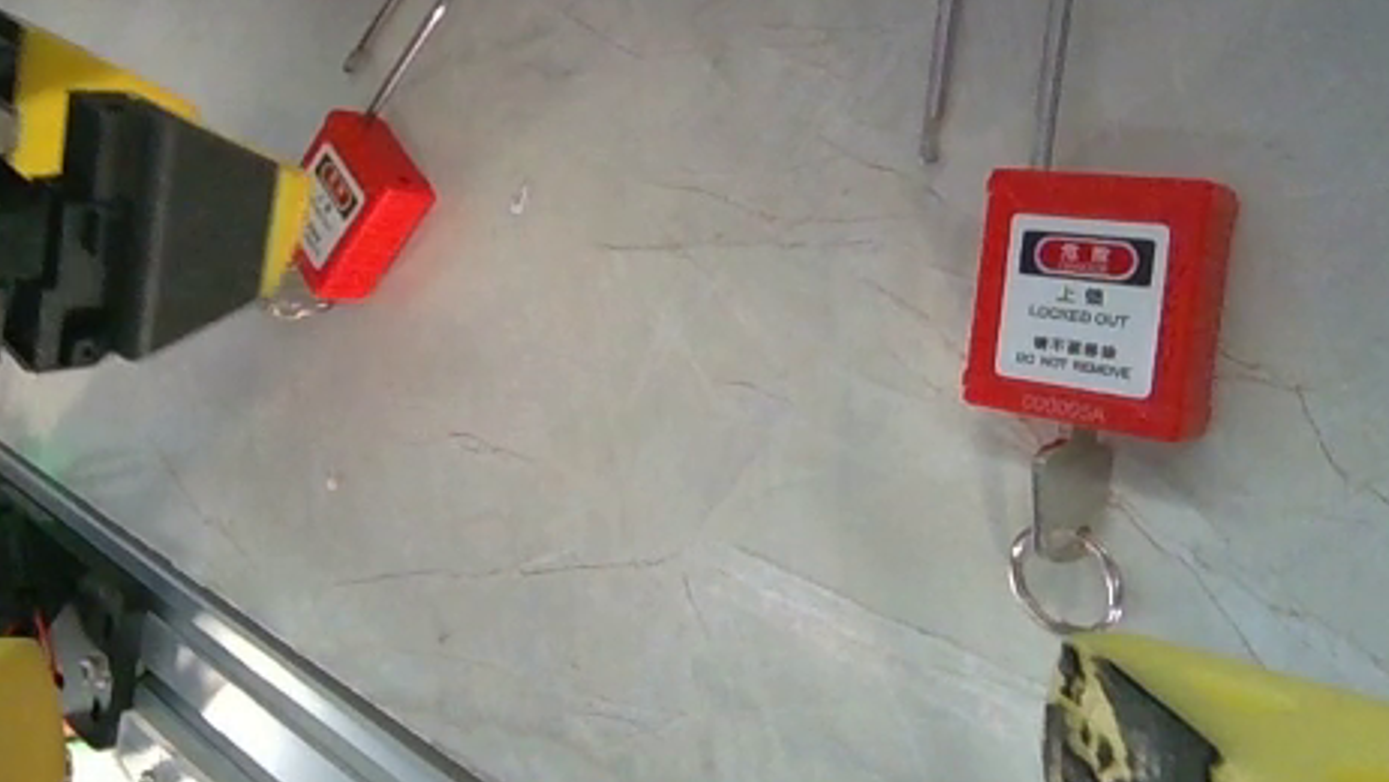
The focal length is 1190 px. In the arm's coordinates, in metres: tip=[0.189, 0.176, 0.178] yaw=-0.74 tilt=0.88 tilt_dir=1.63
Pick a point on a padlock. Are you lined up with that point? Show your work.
Padlock: pixel (374, 197)
Going straight down, the gripper lands at: (1142, 508)
Gap right in the picture ≈ -0.195 m
Gap up in the picture ≈ 0.079 m
Picture right, in the arm's axes = (cos(yaw), sin(yaw)) = (cos(-0.74), sin(-0.74)) = (0.738, -0.674)
Picture up, in the arm's axes = (-sin(yaw), cos(yaw)) = (0.674, 0.738)
Move = gap right × picture right + gap up × picture up = -0.195 × (0.738, -0.674) + 0.079 × (0.674, 0.738) = (-0.091, 0.190) m
New position = tip + move = (0.189, 0.176) + (-0.091, 0.190) = (0.098, 0.366) m
Distance to move = √((-0.091)² + 0.190²) = 0.211 m
Lined up (within 0.02 m)? 0.211 ≥ 0.02, so no
